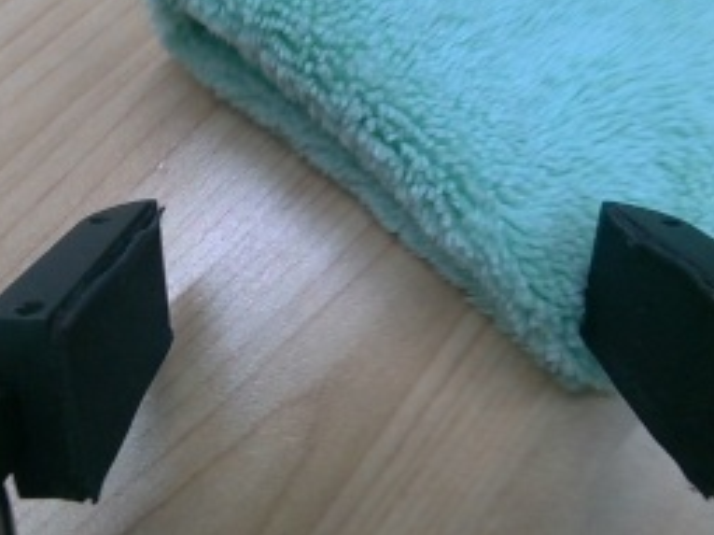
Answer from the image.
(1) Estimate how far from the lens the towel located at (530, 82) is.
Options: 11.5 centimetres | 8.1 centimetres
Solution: 11.5 centimetres
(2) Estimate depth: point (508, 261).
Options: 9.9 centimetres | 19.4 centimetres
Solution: 9.9 centimetres
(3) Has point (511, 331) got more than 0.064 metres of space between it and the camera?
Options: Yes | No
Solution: Yes
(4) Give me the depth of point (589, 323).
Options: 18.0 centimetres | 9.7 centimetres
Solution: 9.7 centimetres
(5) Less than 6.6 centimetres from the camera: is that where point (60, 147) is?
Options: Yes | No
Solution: No
